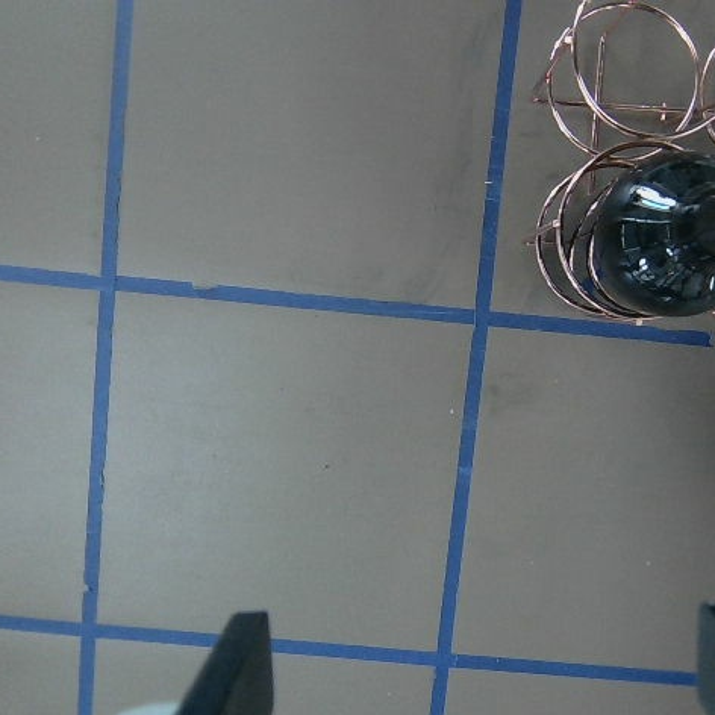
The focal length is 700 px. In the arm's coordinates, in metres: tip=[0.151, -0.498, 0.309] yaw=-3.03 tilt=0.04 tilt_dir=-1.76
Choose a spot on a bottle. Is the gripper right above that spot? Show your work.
Bottle: at (685, 227)
Going straight down, the gripper lands at: (441, 426)
Error right in the picture ≈ 0.090 m
Error up in the picture ≈ 0.105 m
Picture right, in the arm's axes = (cos(yaw), sin(yaw)) = (cos(-3.03), sin(-3.03)) = (-0.994, -0.111)
Picture up, in the arm's axes = (-sin(yaw), cos(yaw)) = (0.111, -0.994)
Move = error right × picture right + error up × picture up = 0.090 × (-0.994, -0.111) + 0.105 × (0.111, -0.994) = (-0.078, -0.114) m
Goal = tip + move = (0.151, -0.498) + (-0.078, -0.114) = (0.073, -0.612) m
Length of the move = √((-0.078)² + (-0.114)²) = 0.138 m
Lined up (within 0.02 m)? 0.138 ≥ 0.02, so no
